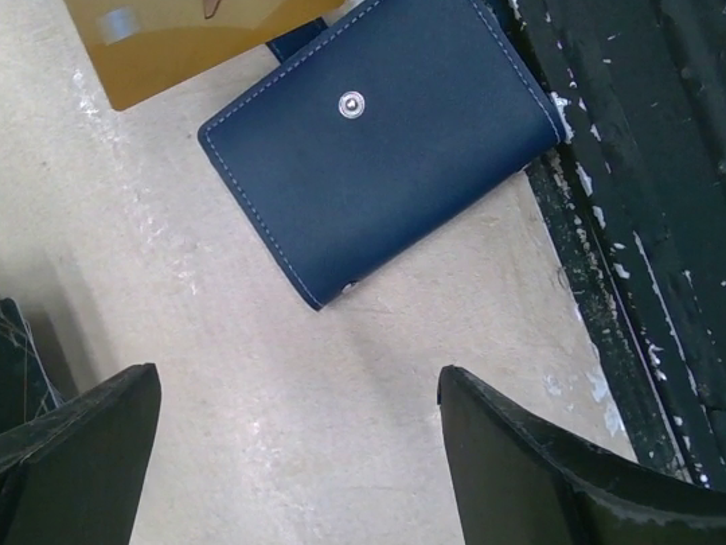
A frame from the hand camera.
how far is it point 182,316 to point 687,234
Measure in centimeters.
About 18.7 cm.

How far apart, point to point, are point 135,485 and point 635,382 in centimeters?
I'd say 17.4 cm.

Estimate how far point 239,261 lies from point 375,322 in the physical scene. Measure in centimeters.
Somewhere around 5.8 cm.

